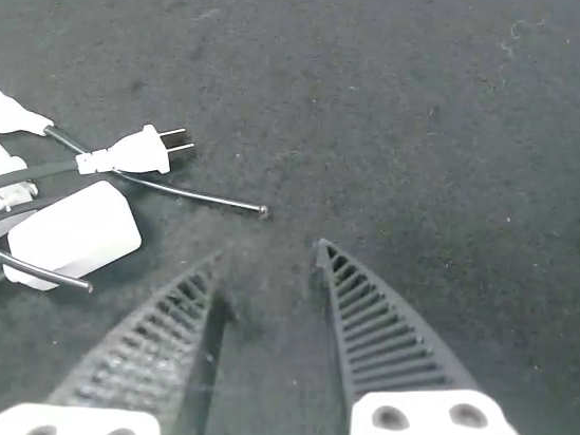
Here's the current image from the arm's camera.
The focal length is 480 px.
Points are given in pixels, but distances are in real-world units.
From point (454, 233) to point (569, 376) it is 6 centimetres.
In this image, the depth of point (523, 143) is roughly 21 centimetres.
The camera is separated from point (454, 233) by 20 centimetres.
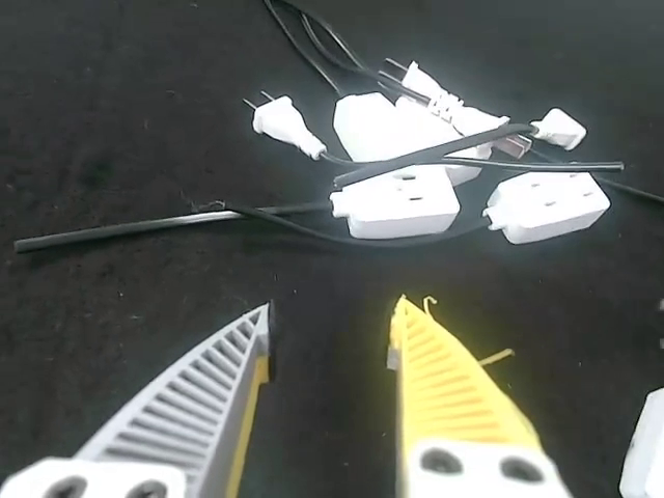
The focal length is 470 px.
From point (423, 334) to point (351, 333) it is 9 centimetres.
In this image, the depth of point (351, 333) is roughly 19 centimetres.
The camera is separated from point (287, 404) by 17 centimetres.
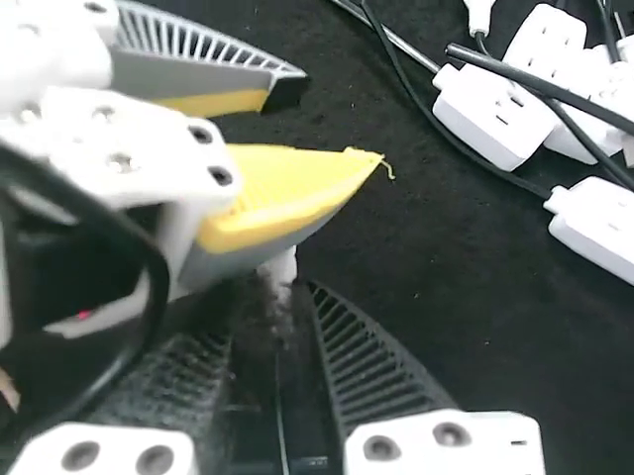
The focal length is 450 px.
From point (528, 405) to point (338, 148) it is 14 centimetres.
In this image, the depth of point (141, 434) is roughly 7 centimetres.
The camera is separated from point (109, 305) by 9 centimetres.
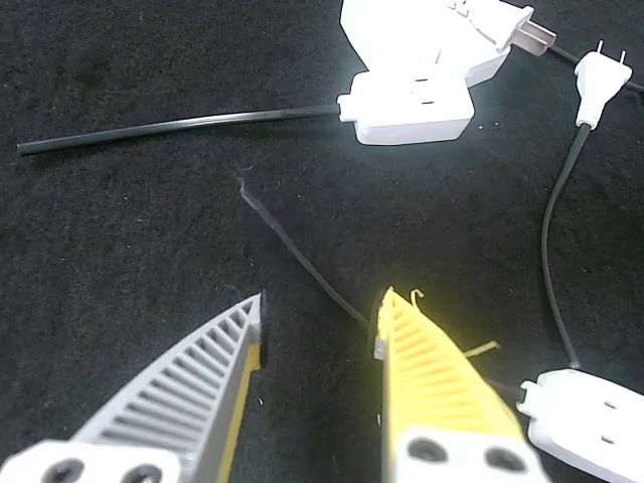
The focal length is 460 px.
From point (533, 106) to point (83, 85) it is 21 centimetres.
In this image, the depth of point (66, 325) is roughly 16 centimetres.
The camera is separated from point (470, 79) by 22 centimetres.
